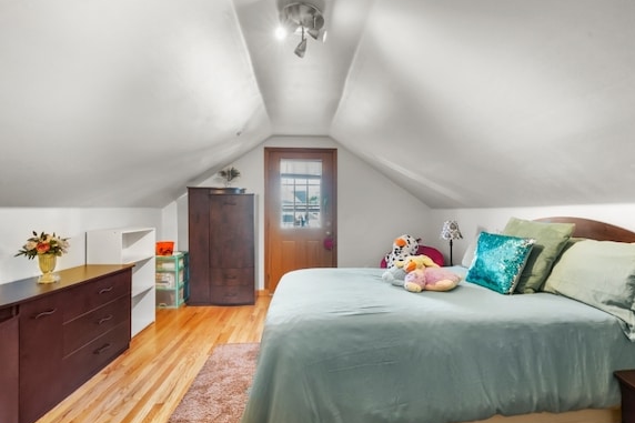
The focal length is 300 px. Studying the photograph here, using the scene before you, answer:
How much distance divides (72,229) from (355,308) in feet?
8.27

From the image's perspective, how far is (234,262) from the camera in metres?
3.76

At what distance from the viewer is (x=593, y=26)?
1077 mm

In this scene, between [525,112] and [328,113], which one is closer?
[525,112]

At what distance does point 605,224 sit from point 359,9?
6.74 ft

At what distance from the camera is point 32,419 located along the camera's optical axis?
1.66 metres

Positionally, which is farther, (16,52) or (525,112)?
(525,112)

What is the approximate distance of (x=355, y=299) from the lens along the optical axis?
1663mm

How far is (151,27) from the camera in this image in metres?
1.42

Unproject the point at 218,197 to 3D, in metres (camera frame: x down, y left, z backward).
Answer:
(-0.18, 1.24, -3.74)

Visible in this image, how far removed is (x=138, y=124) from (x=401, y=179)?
3.07 metres

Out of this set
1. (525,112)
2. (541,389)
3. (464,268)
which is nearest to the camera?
(541,389)

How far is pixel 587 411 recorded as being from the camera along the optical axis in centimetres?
142

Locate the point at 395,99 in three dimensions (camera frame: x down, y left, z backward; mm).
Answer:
(-851, -595, -2259)

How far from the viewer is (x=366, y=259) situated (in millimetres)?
4414

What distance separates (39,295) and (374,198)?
3.71m

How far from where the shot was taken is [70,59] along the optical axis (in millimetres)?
1286

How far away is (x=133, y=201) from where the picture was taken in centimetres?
329

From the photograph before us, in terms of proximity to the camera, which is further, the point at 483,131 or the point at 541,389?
the point at 483,131

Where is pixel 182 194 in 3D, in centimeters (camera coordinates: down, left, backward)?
(-23, 189, -421)

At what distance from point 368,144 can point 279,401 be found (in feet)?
9.45

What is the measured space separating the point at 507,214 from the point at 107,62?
3253 mm

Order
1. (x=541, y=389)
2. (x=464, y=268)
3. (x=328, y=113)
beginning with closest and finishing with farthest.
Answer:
(x=541, y=389), (x=464, y=268), (x=328, y=113)
